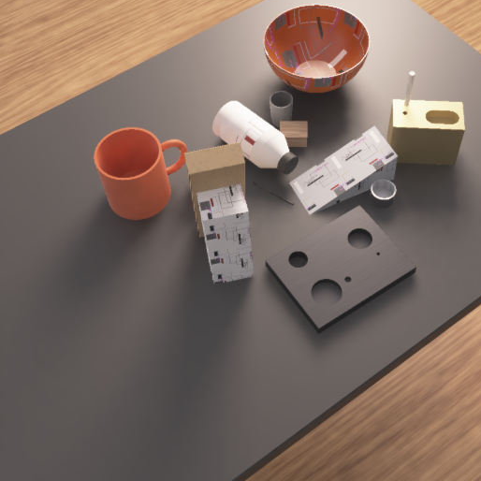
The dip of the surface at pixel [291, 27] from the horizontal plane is 66°.
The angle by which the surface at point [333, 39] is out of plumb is 39°.
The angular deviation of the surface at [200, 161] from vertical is 76°.
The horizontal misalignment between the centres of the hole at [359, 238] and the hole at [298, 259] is 0.09 metres.
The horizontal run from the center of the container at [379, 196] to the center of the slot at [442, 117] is 0.11 metres.
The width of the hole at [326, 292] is 0.04 metres.
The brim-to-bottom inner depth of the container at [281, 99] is 0.04 metres.
